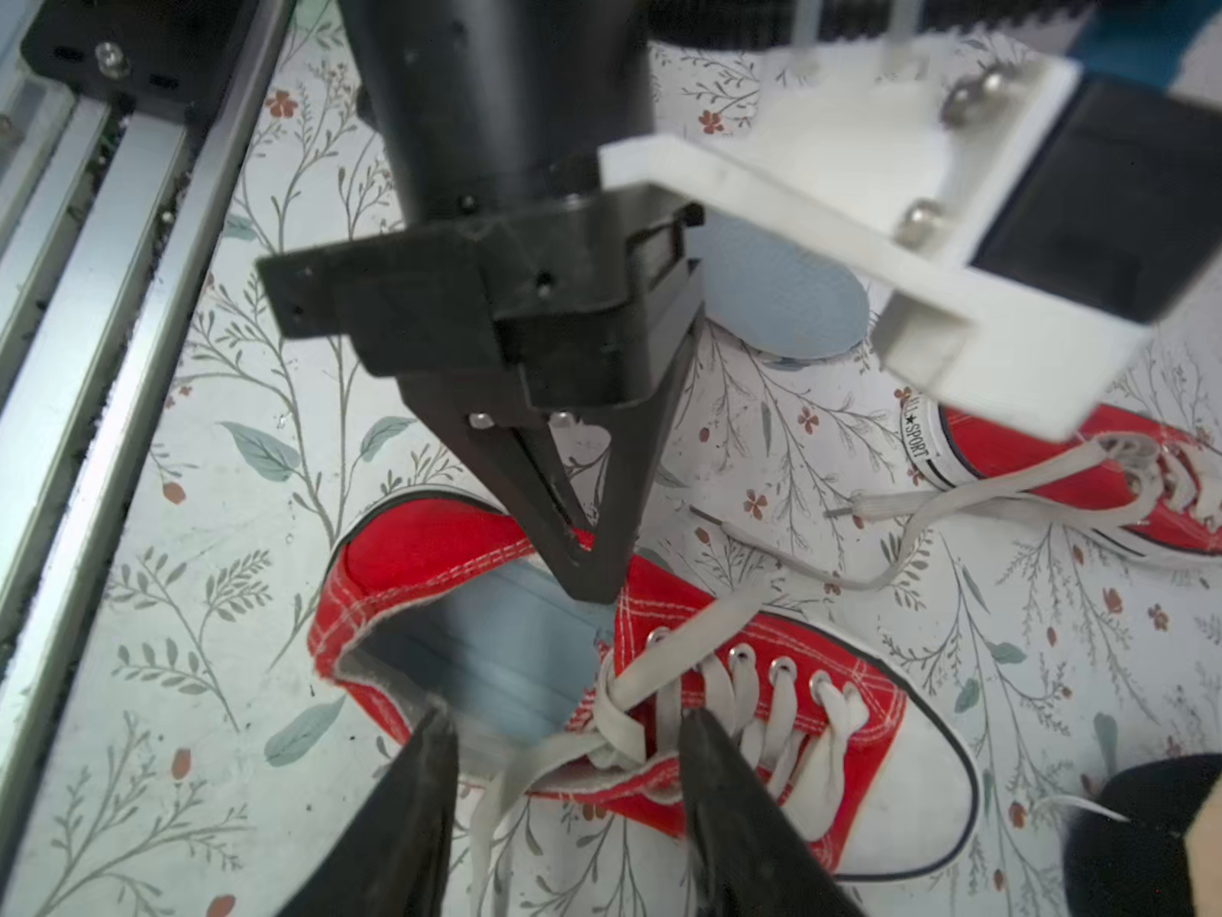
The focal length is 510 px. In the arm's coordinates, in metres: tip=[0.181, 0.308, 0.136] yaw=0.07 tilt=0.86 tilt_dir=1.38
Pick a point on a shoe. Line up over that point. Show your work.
Shoe: pixel (608, 666)
Spot straight below the gripper: (482, 695)
Gap right in the image: about 0.026 m
Gap up in the image: about 0.011 m
Image right, in the arm's axes = (cos(yaw), sin(yaw)) = (cos(0.07), sin(0.07)) = (0.998, 0.070)
Image up, in the arm's axes = (-sin(yaw), cos(yaw)) = (-0.070, 0.998)
Move = gap right * image right + gap up * image up = 0.026 * (0.998, 0.070) + 0.011 * (-0.070, 0.998) = (0.025, 0.013) m
New position = tip + move = (0.181, 0.308) + (0.025, 0.013) = (0.206, 0.321) m
Distance to move = sqrt(0.025^2 + 0.013^2) = 0.028 m
Already lined up (within 0.02 m)? 0.028 >= 0.02, so no
